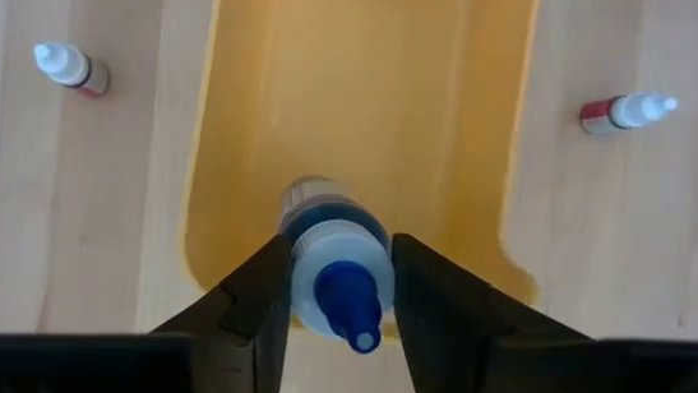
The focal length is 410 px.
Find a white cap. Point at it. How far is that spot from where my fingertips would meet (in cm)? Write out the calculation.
Where the fingertips would meet: at (344, 254), depth ~ 11.0 cm
White cap: at (60, 58), depth ~ 17.9 cm
Ahead = object depth - fingertip depth = 17.9 - 11.0 = 6.9 cm
Right of the fingertips ~ -11.8 cm
Down from the fingertips ~ -7.3 cm
Straight-line distance = sqrt(ahead**2 + right**2 + down**2) = sqrt(6.9**2 + (-11.8)**2 + (-7.3)**2) = 15.5 cm
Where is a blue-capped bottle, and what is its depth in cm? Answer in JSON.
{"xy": [334, 232], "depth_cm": 9.8}
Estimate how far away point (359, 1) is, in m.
0.232
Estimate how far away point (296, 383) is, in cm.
23.2
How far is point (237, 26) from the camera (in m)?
0.183
